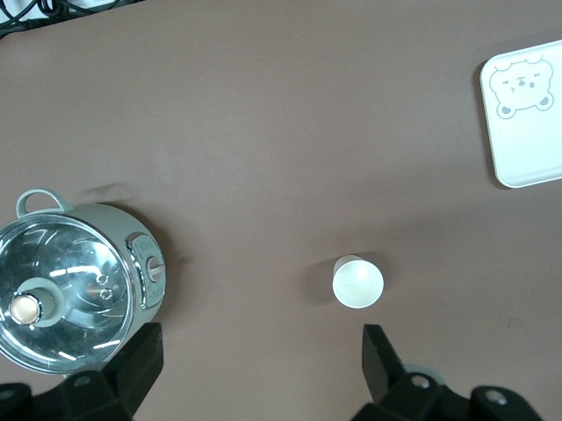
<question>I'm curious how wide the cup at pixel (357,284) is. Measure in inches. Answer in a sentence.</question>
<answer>In reality, the cup at pixel (357,284) is 3.0 inches wide.</answer>
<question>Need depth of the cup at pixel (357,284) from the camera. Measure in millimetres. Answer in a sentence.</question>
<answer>The camera is separated from the cup at pixel (357,284) by 523 millimetres.</answer>
